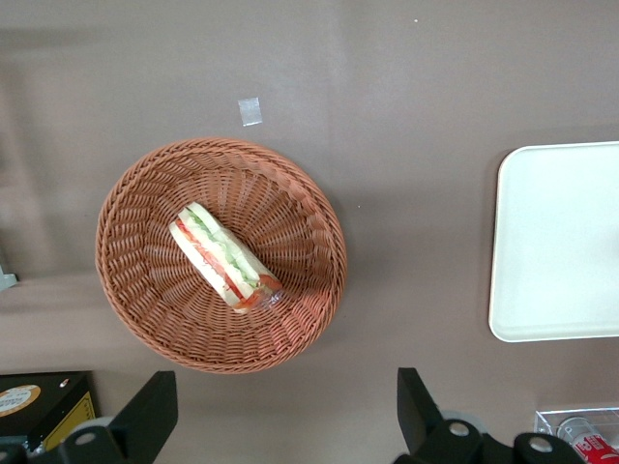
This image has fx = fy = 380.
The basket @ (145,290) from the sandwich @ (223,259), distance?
Approximately 6.3 inches
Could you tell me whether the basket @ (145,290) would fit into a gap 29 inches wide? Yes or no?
Yes
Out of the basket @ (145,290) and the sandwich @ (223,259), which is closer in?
The sandwich
